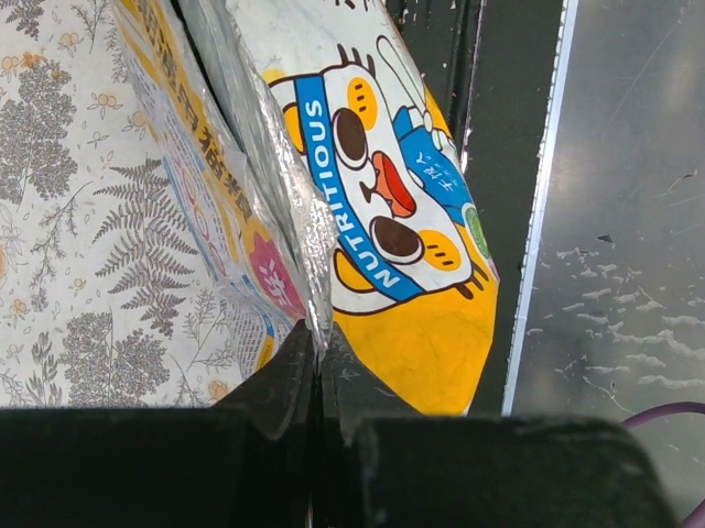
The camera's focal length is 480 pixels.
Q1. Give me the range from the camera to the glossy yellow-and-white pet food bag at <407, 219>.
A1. About 20.5 centimeters.

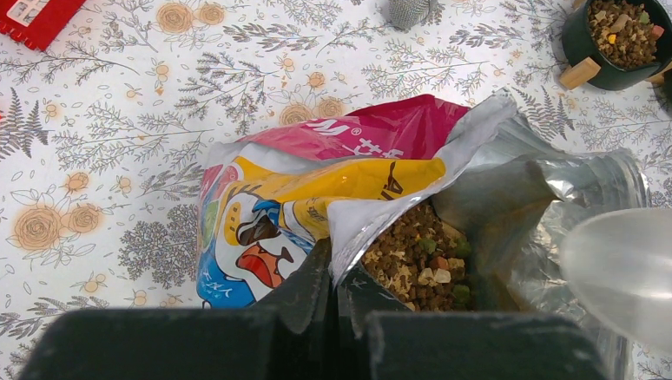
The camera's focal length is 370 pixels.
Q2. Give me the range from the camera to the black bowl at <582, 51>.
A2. About 45.9 centimeters.

